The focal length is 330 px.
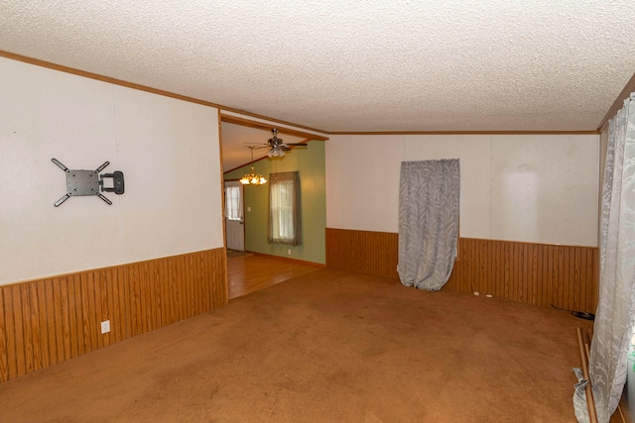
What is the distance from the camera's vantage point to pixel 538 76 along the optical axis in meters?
2.25

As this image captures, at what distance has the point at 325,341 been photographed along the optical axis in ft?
10.9

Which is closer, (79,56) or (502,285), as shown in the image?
(79,56)

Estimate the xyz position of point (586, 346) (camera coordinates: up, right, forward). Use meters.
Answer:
(-1.26, 2.51, 3.07)

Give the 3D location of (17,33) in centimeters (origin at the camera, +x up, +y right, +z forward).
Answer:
(111, -187, 205)

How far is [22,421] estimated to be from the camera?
2.18 m

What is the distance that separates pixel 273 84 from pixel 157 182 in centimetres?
170

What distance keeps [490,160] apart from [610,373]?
311 cm

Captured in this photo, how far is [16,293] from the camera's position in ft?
8.56

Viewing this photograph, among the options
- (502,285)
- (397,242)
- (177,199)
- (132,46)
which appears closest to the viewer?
(132,46)

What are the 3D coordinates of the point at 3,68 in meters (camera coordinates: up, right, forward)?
(1.09, -2.39, 2.51)

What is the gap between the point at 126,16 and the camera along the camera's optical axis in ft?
5.75

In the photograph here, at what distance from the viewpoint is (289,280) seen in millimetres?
5594

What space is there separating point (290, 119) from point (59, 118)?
2620 mm

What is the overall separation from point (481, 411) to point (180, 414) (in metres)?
2.05

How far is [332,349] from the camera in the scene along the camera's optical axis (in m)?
3.14

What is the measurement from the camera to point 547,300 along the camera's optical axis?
4.30 m

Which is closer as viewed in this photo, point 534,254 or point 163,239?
point 163,239

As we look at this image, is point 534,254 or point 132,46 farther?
point 534,254

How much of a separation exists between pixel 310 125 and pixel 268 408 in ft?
12.9

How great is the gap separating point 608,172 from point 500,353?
1.79 meters

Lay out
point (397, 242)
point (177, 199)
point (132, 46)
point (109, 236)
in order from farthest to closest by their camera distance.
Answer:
point (397, 242) > point (177, 199) > point (109, 236) > point (132, 46)

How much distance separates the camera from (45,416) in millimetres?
2223
